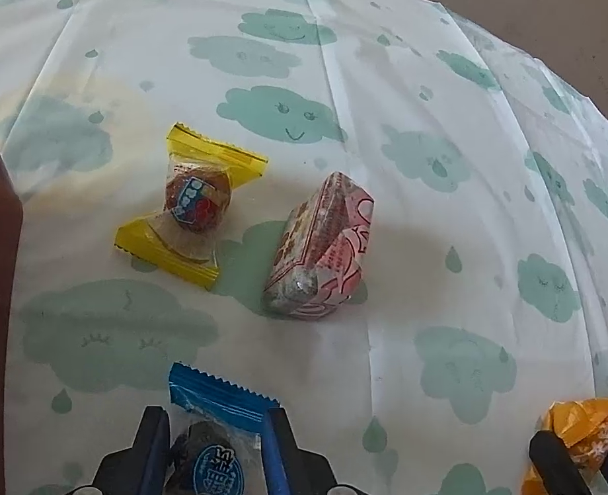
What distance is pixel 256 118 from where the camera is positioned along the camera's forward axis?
0.669ft

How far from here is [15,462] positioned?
9.7 centimetres

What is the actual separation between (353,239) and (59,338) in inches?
4.40

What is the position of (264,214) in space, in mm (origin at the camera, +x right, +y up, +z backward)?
(-17, 14, -177)

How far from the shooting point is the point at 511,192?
0.852 feet

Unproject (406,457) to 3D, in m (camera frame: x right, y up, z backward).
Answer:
(0.046, -0.083, -0.148)

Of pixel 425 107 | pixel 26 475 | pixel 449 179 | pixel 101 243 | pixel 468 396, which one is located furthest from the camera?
pixel 425 107

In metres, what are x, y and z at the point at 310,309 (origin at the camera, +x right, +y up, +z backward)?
(0.003, -0.022, -0.146)

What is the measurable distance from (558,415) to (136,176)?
0.242 m

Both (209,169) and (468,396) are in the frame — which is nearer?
(209,169)

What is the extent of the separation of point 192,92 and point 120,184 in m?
0.071

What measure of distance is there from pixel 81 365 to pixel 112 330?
0.056 ft

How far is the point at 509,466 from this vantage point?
0.538 feet

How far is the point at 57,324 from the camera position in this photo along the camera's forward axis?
4.93 inches

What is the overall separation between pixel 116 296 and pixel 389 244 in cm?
12.4

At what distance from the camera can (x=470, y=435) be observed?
0.536 feet

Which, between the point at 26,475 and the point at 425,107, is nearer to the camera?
the point at 26,475

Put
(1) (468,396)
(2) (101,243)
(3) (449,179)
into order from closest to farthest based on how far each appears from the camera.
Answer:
1. (2) (101,243)
2. (1) (468,396)
3. (3) (449,179)

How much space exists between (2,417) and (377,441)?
0.141 metres

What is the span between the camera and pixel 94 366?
0.123 m

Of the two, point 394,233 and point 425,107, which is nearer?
point 394,233

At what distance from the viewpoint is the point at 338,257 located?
141mm

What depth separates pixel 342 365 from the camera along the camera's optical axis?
0.156 metres
